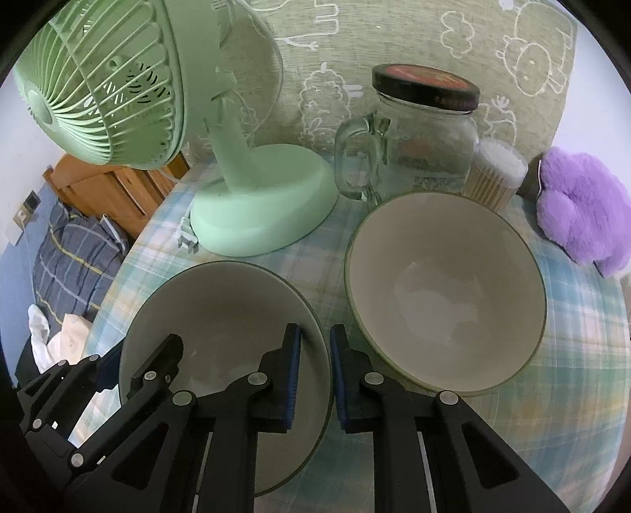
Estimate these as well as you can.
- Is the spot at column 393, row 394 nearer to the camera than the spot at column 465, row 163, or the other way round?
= spot at column 393, row 394
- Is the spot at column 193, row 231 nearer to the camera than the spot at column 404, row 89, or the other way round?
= spot at column 404, row 89
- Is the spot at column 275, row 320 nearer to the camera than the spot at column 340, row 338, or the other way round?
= spot at column 340, row 338
